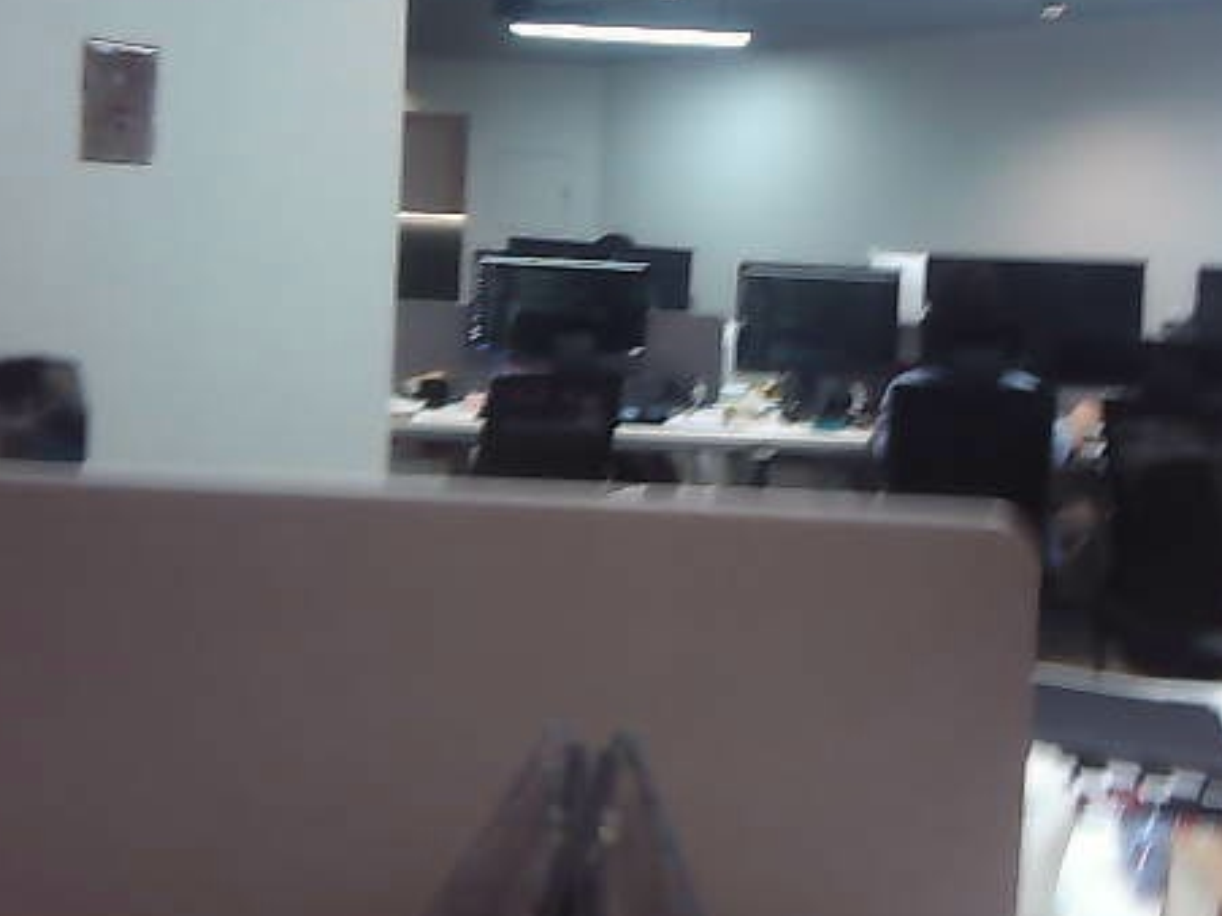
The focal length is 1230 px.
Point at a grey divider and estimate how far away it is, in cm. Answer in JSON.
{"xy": [226, 714], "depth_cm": 85.4}
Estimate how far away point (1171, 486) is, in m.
2.819
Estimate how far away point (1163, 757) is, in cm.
122.3
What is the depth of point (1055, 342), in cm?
369.1
